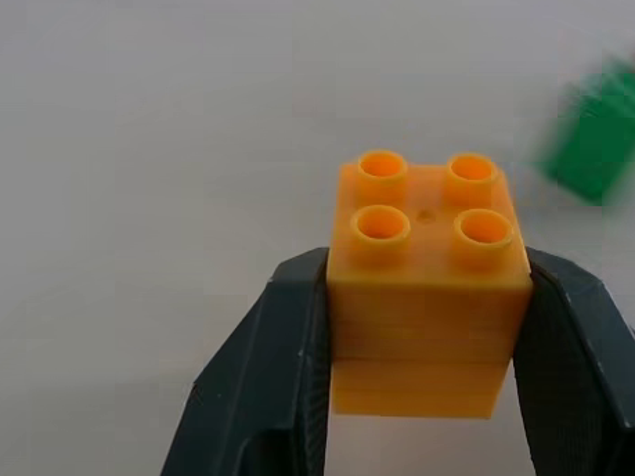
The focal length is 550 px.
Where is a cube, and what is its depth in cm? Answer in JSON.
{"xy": [426, 299], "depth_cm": 8.4}
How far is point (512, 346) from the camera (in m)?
0.091
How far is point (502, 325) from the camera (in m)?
0.087
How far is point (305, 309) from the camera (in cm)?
7.5
